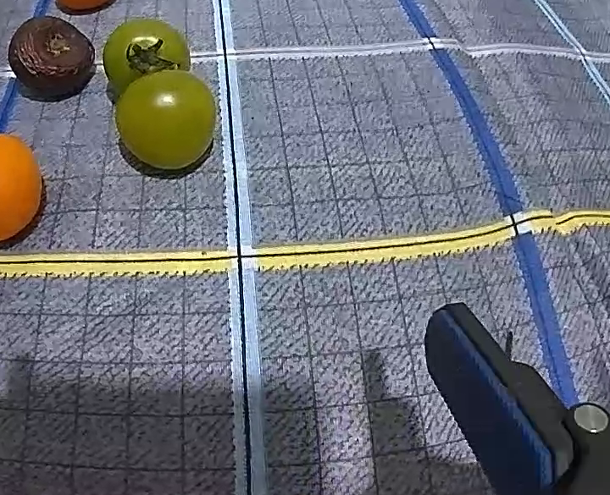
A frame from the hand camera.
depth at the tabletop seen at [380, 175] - 205 mm
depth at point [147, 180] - 193 mm
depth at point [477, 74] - 242 mm
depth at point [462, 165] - 209 mm
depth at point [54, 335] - 158 mm
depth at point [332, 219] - 192 mm
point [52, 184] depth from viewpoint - 188 mm
